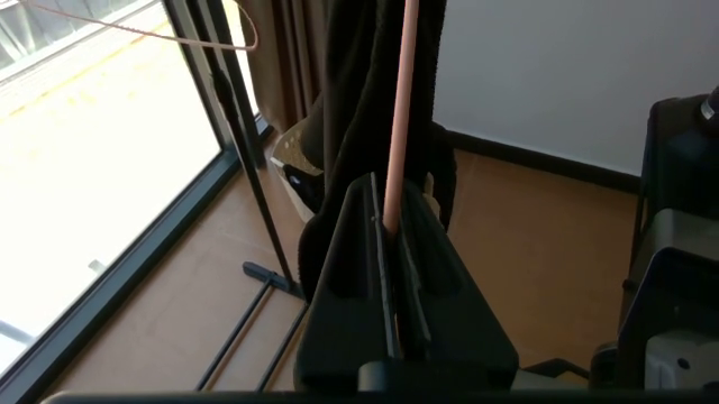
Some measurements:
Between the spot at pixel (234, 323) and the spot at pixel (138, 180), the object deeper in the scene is the spot at pixel (138, 180).
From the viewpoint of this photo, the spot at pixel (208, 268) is 4.3 feet away.
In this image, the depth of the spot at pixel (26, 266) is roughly 3.6 feet.
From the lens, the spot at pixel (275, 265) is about 4.3 feet away.
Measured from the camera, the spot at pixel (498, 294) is 4.0 feet away.
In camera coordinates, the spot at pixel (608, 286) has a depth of 4.0 feet.
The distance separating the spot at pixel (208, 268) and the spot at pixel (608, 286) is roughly 4.5 feet.
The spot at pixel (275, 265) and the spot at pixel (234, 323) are 0.8 feet apart.
